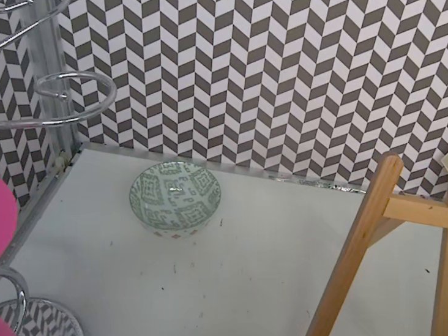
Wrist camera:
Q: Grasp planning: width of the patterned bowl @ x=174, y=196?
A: About 118 millimetres
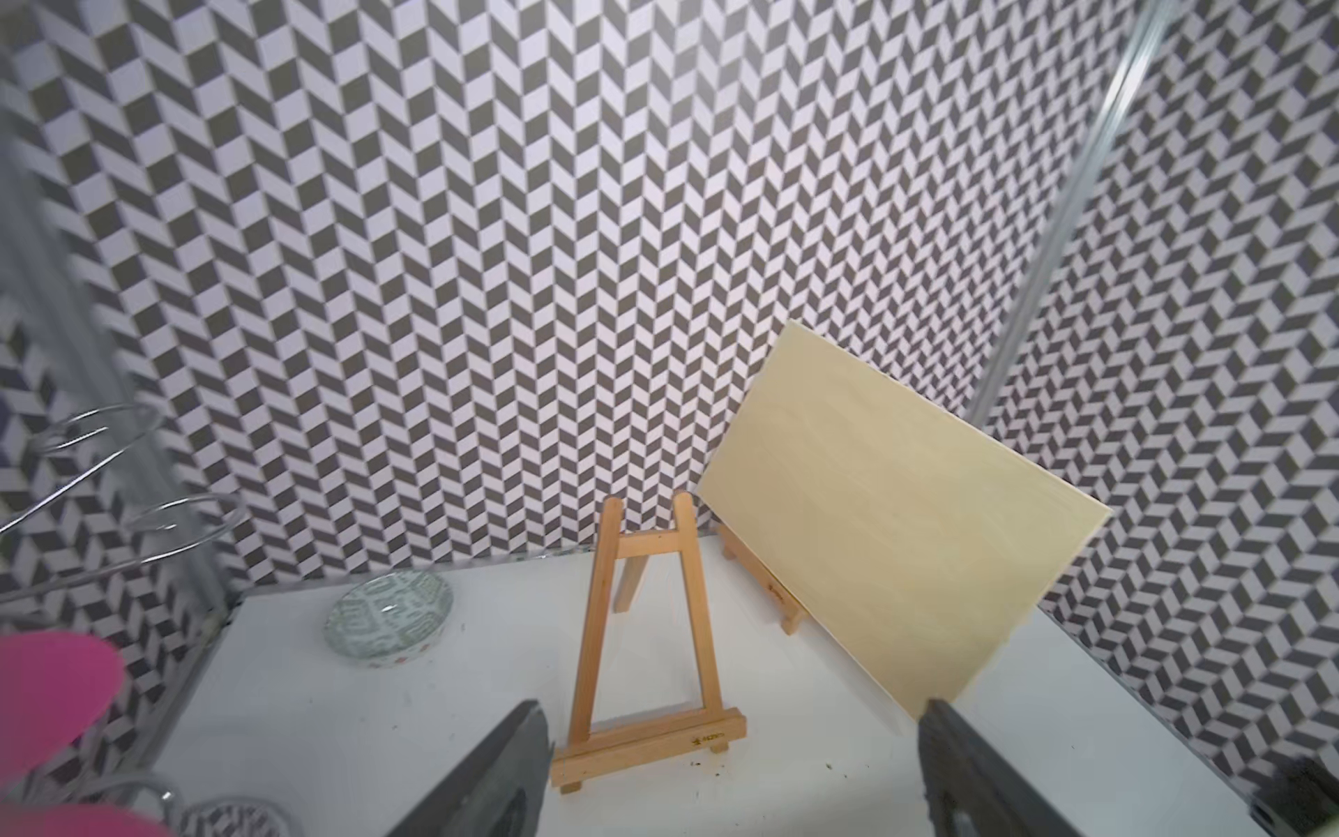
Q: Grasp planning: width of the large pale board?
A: About 281 millimetres
